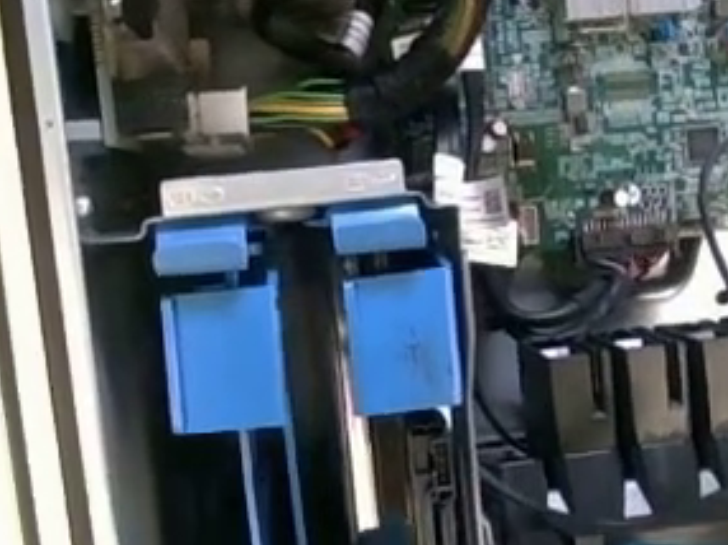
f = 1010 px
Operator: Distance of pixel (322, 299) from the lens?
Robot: Roughly 20.5 cm from the viewpoint.
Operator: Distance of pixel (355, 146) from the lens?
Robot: Roughly 26.7 cm from the viewpoint.
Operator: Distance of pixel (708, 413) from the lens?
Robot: Roughly 26.3 cm from the viewpoint.
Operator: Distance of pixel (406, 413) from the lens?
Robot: Roughly 19.7 cm from the viewpoint.
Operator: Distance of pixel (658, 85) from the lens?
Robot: Roughly 33.2 cm from the viewpoint.
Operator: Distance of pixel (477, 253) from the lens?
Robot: Roughly 27.0 cm from the viewpoint.
